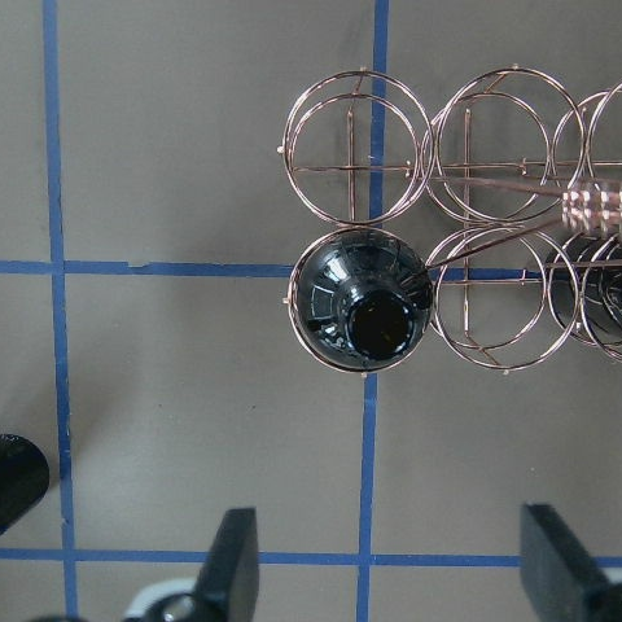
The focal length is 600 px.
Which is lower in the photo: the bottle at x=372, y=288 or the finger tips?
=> the finger tips
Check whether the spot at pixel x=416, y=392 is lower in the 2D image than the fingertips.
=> no
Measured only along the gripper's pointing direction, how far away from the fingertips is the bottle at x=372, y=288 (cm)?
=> 6.0
